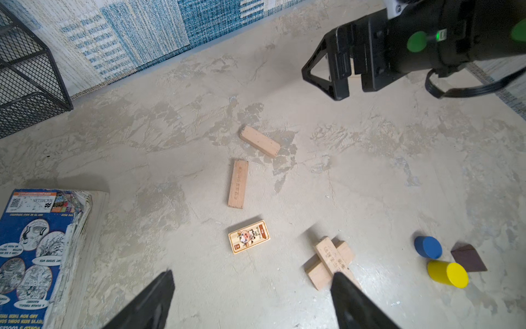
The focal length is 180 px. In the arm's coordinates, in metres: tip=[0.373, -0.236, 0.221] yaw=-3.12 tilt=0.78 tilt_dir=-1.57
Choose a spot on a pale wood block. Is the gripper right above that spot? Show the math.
Pale wood block: pixel (267, 145)
Where the gripper would land: (248, 236)
Offset right in the image ~ 0.035 m
Offset up in the image ~ 0.141 m
Image right, in the arm's axes = (cos(yaw), sin(yaw)) = (cos(-3.12), sin(-3.12)) = (-1.000, -0.022)
Image up, in the arm's axes = (-sin(yaw), cos(yaw)) = (0.022, -1.000)
Move = offset right * image right + offset up * image up = 0.035 * (-1.000, -0.022) + 0.141 * (0.022, -1.000) = (-0.032, -0.142) m
Goal = tip + move = (0.373, -0.236) + (-0.032, -0.142) = (0.341, -0.378) m
Distance to move = sqrt((-0.032)**2 + (-0.142)**2) = 0.146 m
Lined up (within 0.02 m)? 0.146 >= 0.02, so no
